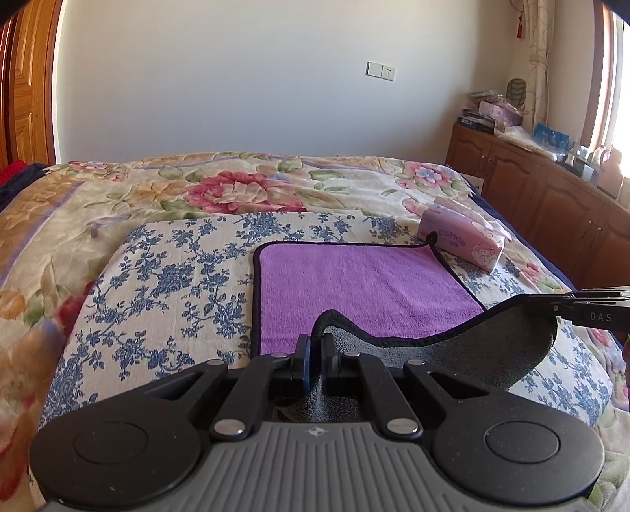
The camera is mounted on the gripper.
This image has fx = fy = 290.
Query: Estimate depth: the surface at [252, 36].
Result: about 106.4 cm
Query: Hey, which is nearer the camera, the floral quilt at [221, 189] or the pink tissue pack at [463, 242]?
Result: the pink tissue pack
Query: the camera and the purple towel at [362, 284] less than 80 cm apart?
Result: yes
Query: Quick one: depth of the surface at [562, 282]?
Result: about 49.9 cm
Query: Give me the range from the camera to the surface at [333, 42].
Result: about 116.0 cm
